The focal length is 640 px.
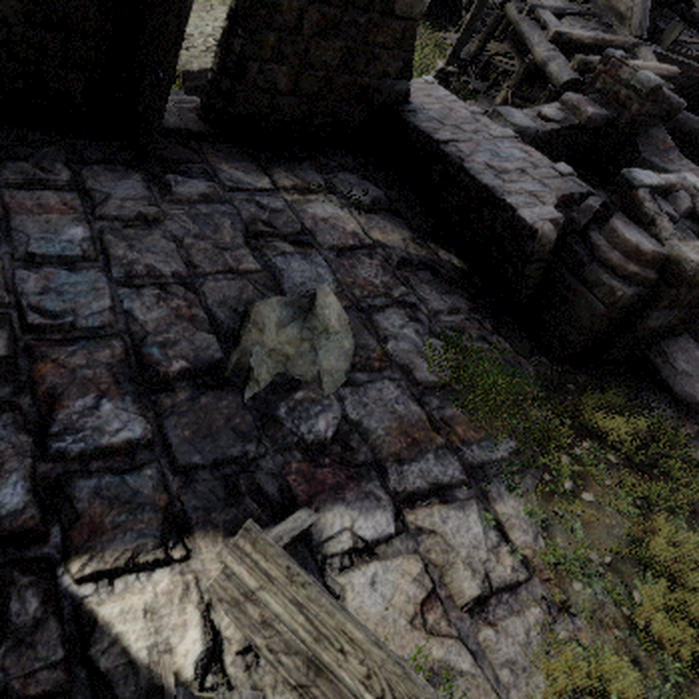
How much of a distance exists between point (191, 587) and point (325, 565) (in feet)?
3.57

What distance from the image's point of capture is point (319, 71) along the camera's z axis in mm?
9136

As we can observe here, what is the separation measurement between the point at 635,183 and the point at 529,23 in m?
14.2

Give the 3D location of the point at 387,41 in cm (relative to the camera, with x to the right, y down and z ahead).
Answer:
(57, -465, 932)

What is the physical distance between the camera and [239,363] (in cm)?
615

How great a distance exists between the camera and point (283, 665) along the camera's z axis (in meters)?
4.56

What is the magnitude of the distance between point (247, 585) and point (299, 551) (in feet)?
2.23

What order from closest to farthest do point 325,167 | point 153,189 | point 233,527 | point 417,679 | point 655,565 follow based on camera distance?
point 417,679, point 233,527, point 655,565, point 153,189, point 325,167

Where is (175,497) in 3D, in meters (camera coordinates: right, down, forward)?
(-1.37, 1.13, 5.03)

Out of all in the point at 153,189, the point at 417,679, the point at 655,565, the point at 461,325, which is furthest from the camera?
the point at 461,325

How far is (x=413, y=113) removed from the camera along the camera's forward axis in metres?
10.3

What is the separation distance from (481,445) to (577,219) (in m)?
4.79

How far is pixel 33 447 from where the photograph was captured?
4730 millimetres

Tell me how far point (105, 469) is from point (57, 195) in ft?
11.6

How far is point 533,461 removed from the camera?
690cm

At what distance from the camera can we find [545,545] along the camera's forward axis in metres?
6.33

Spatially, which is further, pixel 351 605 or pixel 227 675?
pixel 351 605

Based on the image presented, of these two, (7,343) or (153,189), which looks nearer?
(7,343)

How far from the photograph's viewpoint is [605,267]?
7.98 meters

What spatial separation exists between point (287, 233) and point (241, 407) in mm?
3014

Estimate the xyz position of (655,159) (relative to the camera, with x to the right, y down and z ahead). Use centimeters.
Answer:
(584, -378, 1321)

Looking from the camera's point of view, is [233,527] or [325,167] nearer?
[233,527]

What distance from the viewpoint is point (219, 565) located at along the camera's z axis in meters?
4.86
